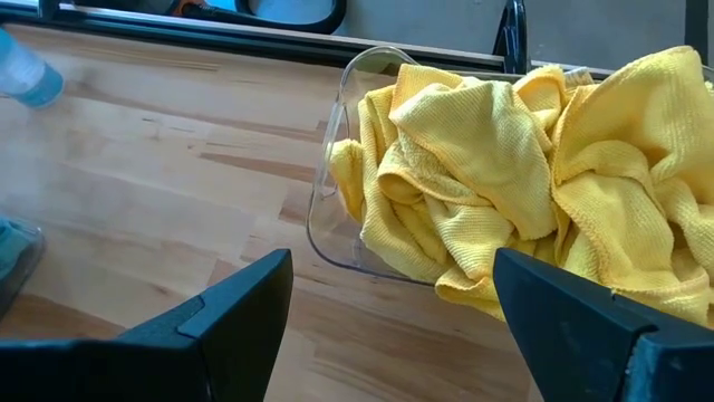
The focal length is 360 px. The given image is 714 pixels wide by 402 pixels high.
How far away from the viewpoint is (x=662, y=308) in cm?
17.5

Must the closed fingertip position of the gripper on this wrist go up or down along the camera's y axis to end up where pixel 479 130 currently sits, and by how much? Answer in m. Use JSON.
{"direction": "up", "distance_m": 0.064}

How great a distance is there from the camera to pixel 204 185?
1.241 feet

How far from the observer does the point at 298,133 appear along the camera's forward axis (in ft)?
1.26

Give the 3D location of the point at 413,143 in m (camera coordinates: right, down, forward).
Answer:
(0.033, -0.039, 0.239)

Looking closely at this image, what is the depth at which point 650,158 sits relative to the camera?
20.6 centimetres

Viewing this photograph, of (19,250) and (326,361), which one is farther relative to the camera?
(19,250)

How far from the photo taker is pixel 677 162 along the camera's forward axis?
0.636ft

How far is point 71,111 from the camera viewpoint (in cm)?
44.2

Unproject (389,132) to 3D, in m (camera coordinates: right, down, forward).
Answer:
(0.020, -0.052, 0.271)

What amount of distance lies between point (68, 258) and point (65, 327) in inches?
2.75

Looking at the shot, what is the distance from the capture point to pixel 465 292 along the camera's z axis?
20.6 centimetres

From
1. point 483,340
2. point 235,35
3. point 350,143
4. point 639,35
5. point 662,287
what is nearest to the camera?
point 662,287

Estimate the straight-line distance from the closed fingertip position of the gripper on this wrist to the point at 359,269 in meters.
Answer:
0.22

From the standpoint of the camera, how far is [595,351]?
0.217 feet

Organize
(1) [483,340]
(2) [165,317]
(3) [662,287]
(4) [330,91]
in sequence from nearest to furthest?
1. (2) [165,317]
2. (3) [662,287]
3. (1) [483,340]
4. (4) [330,91]

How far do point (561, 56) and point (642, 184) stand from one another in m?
1.44

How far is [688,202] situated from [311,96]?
1.090 feet

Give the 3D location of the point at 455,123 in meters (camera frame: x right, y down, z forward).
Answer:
(0.059, -0.050, 0.229)

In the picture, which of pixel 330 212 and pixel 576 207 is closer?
pixel 576 207

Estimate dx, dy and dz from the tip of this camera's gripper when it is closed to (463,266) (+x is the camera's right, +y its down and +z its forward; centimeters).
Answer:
(4.9, 1.9, 10.3)

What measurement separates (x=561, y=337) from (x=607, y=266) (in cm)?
14.4

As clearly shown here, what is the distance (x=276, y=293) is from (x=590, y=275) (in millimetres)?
177

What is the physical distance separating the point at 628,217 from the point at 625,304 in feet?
0.54

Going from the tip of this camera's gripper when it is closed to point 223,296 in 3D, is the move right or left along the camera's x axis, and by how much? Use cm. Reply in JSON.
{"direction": "left", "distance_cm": 3.9}

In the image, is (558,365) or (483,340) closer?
(558,365)

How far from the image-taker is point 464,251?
0.702 feet
